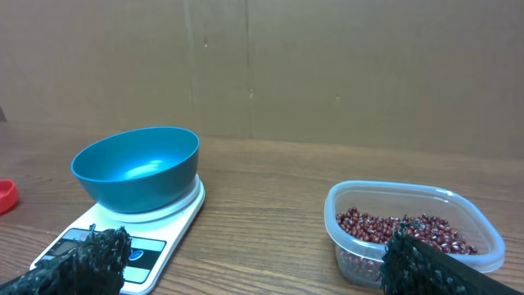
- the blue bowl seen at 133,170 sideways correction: Left by 20.9 centimeters.
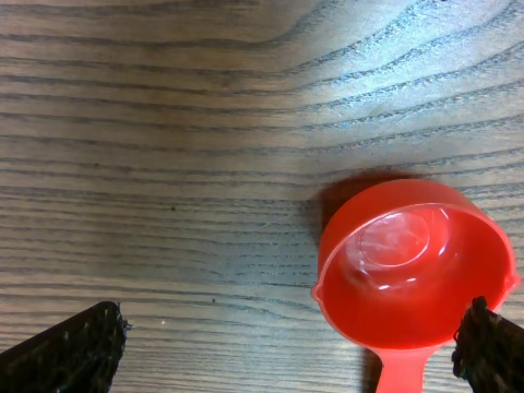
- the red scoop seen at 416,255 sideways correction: Right by 4.9 centimeters.
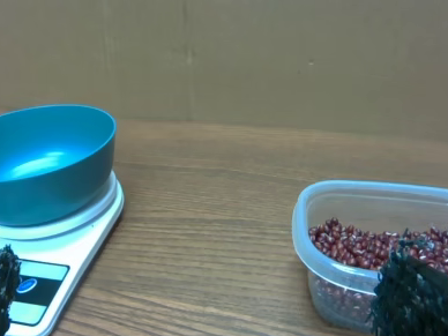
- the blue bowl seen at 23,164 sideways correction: Left by 20.9 centimeters.
